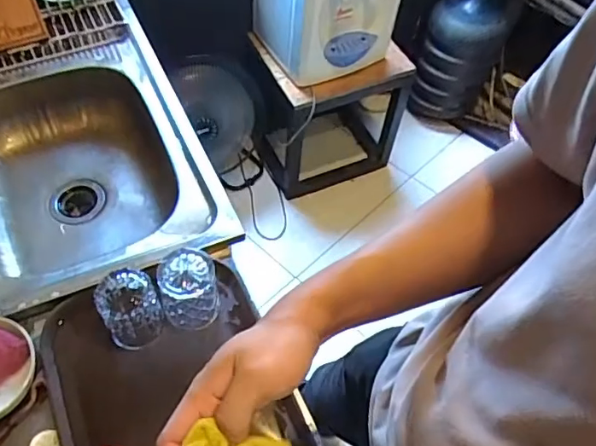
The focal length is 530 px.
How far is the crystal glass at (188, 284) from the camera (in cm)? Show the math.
Endpoints: (188, 248), (188, 330)
Real size ≈ 11.6 cm
Apparent size = 330 − 248 = 82 px
Depth = focal length × real size ÷ apparent size = 530 × 11.6 ÷ 82 = 75.0 cm
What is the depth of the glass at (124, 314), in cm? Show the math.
Endpoints: (112, 272), (148, 344)
Real size ≈ 11.4 cm
Apparent size = √((148 − 112)² + (344 − 272)²) = 80 px
Depth = focal length × real size ÷ apparent size = 530 × 11.4 ÷ 80 = 75.5 cm
